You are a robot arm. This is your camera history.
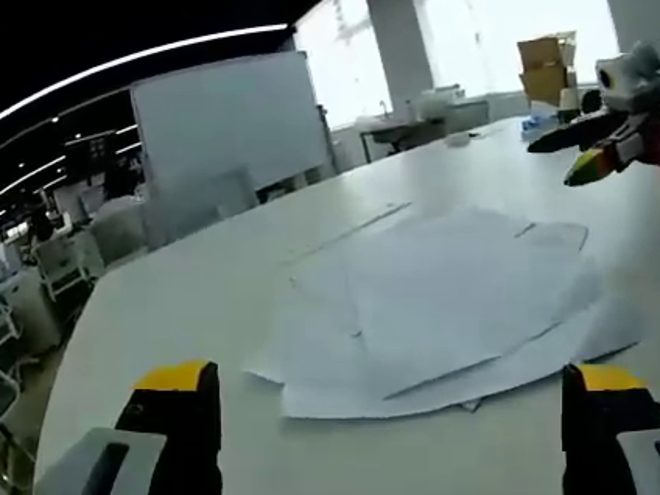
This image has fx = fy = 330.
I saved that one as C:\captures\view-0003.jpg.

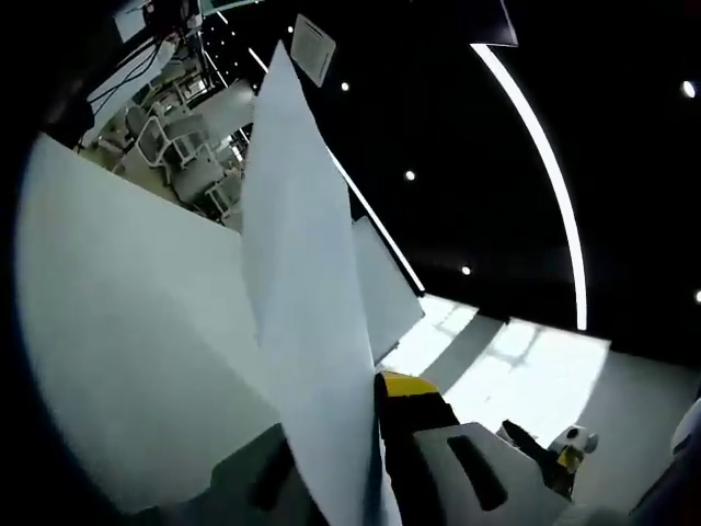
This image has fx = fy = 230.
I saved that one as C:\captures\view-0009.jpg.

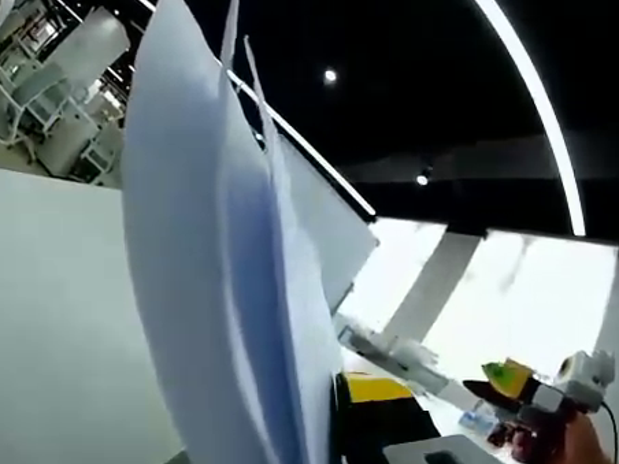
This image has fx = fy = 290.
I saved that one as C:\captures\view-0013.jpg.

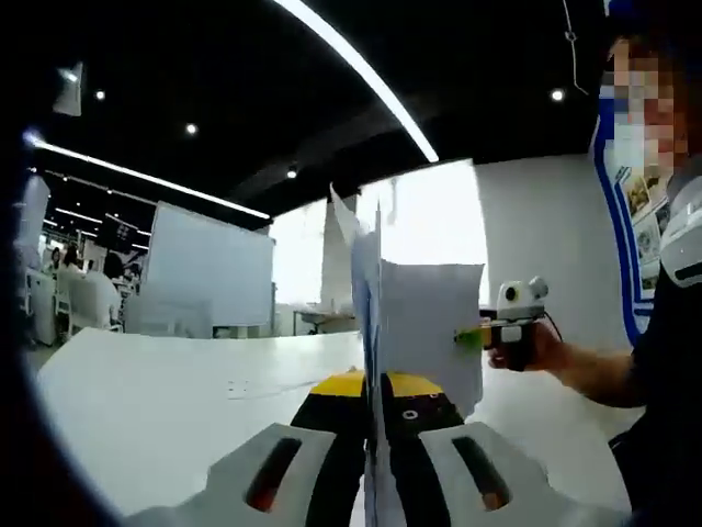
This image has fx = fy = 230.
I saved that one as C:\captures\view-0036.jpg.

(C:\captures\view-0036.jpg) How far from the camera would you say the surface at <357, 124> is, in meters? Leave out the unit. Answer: 2.31
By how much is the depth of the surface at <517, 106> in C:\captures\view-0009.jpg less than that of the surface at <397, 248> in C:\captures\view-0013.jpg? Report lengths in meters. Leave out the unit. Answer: 3.14
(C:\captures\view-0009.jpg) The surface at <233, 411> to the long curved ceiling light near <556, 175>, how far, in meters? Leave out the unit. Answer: 1.95
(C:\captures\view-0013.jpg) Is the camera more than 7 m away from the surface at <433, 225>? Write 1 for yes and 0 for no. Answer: 0
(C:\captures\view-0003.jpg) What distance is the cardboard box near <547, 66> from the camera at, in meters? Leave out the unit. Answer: 1.15
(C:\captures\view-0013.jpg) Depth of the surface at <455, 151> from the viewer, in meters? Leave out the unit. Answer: 2.68
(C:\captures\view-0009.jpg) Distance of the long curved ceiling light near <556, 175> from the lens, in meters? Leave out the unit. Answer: 1.19
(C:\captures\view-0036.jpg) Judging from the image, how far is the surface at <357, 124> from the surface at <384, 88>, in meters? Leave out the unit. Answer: 0.91
